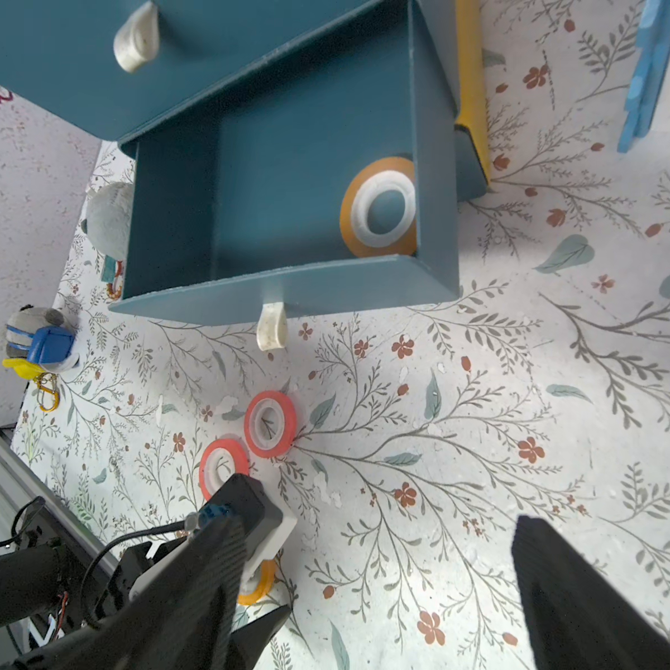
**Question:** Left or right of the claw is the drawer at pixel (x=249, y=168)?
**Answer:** Left.

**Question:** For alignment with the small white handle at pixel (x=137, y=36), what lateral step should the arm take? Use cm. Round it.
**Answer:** Left 9 cm.

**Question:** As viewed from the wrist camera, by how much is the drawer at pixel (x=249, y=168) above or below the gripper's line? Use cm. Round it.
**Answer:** Up 6 cm.

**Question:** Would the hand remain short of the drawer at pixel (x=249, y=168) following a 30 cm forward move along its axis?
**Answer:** Nope.

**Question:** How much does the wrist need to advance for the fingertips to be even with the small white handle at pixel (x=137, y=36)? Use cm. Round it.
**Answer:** Roughly 11 cm.

